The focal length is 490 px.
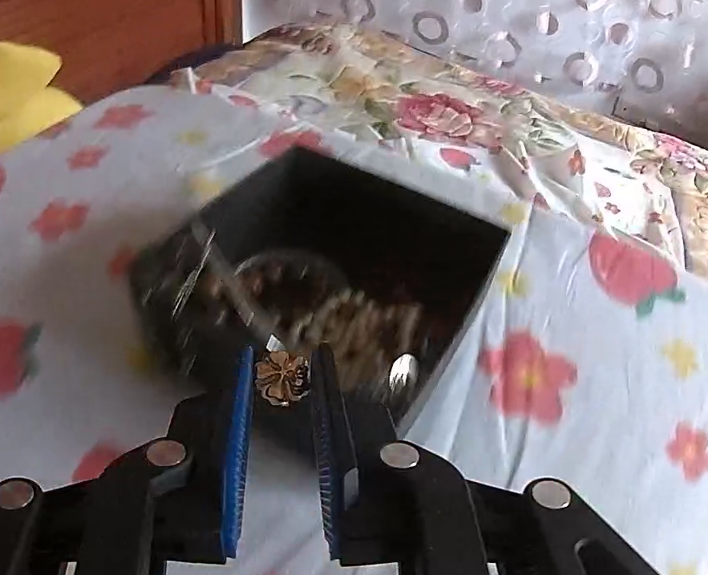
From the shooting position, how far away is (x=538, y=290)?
288mm

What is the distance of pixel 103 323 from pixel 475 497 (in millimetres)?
218

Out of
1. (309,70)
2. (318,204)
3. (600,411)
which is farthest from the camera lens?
(309,70)

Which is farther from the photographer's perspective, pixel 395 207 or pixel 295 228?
pixel 295 228

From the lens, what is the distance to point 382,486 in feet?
0.262

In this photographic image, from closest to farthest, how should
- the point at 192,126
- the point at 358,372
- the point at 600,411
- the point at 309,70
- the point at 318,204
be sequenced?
the point at 358,372 → the point at 600,411 → the point at 318,204 → the point at 192,126 → the point at 309,70

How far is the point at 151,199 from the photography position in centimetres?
31.3

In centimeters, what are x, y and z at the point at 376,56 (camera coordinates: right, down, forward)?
(7.3, -60.7, 121.1)

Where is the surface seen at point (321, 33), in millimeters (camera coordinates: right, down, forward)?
(-72, -692, 1224)

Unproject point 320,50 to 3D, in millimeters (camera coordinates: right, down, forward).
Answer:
(-74, -605, 1162)

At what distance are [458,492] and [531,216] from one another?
0.301 meters

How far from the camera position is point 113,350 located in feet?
0.739

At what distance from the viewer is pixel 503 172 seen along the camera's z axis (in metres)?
0.888

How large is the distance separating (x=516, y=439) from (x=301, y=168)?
17.9 cm

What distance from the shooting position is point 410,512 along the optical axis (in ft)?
0.241

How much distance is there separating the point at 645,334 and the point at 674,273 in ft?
0.267

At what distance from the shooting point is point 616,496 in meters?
0.196

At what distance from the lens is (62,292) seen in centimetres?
24.5

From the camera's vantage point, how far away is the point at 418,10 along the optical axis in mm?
1808

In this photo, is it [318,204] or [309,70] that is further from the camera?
[309,70]

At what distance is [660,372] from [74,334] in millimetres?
328

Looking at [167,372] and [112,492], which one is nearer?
[112,492]

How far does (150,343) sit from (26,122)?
55.4 cm
